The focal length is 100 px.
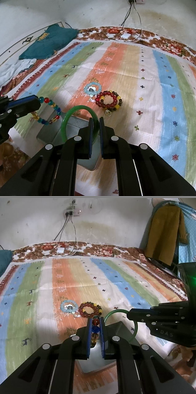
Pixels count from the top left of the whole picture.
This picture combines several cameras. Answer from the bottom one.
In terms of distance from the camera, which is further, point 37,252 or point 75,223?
point 75,223

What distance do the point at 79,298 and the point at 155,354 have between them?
0.349 m

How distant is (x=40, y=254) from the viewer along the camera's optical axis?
2.287 ft

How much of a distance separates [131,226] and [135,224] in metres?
0.094

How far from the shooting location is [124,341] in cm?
6.9

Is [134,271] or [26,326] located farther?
[134,271]

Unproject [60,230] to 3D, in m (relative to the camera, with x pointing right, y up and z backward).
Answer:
(-0.403, 0.722, -0.794)

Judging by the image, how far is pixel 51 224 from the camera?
70.7cm

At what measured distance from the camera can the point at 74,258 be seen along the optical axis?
72.4 cm

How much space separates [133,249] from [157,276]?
22.21 inches

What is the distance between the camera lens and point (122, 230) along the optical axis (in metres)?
1.036

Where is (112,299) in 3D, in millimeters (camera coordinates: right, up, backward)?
(62, -14, -411)

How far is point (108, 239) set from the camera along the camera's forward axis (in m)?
1.077

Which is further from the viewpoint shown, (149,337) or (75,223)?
(75,223)

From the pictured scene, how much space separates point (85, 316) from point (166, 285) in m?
0.795

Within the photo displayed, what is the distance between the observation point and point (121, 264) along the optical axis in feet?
2.688

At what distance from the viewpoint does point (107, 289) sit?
0.458m
